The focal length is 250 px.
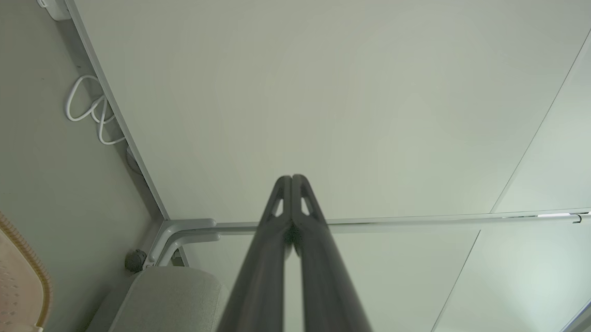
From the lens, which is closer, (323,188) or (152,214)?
(323,188)

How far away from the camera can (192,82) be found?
0.628m

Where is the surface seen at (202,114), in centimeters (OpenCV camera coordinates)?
(-24.7, -13.8, 68.0)

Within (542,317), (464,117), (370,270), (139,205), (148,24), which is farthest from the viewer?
(542,317)

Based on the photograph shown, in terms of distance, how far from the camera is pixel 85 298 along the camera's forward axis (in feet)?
2.034

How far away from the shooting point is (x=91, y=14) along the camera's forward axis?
0.538 m

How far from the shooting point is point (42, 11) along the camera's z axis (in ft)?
1.733

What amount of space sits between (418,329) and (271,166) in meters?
1.311

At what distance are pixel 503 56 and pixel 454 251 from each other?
74.3cm

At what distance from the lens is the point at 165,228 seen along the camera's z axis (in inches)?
35.28

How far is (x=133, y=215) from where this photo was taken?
829mm

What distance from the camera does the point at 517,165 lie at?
2.552 feet

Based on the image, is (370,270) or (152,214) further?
(370,270)

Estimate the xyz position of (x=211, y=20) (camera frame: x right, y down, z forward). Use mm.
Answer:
(-185, -321, 550)

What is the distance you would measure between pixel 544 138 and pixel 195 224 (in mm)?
1169

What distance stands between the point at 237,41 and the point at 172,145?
0.359m

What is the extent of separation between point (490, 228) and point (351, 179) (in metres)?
0.574

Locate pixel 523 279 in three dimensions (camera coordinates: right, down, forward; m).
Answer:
(1.033, 0.517, 1.084)

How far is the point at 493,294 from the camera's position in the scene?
1149mm

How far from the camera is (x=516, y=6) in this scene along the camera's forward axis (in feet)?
1.734

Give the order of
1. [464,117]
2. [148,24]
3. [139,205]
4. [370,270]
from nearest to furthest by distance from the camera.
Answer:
[148,24]
[464,117]
[139,205]
[370,270]

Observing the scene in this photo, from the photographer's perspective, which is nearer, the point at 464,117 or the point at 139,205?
the point at 464,117

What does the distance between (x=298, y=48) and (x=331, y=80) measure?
112 millimetres
